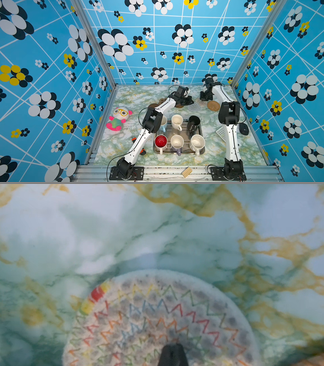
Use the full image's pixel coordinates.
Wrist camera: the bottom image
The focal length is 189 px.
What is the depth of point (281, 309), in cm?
9.0
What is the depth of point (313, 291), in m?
0.086
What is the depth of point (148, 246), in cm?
9.3
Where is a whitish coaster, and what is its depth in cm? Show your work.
Pixel: (133, 332)
Edge pixels: (65, 345), (258, 345)
Size in pixels = 258 - 65 = 193 px
True size ~ 10.1 cm
Depth = focal length * true size / size in pixels = 189 * 10.1 / 193 = 9.9 cm
